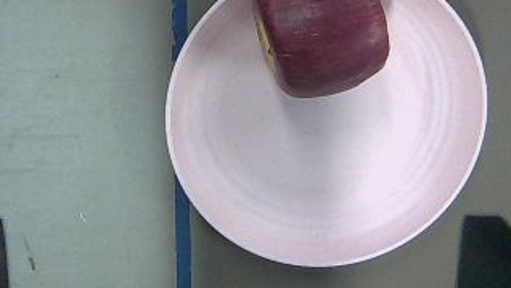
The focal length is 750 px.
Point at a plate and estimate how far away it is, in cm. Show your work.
Location: (330, 181)
Endpoints: (217, 2), (434, 219)
Span in the image = sqrt((434 - 217)^2 + (219 - 2)^2) = 307 px
Actual span ≈ 20.1 cm
Distance = focal length * actual span / span in the image = 750 * 20.1 / 307 = 49.1 cm
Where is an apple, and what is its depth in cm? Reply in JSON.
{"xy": [322, 31], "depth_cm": 39.5}
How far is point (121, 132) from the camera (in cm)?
48.7
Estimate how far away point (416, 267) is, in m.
0.512
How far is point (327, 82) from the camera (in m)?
0.409
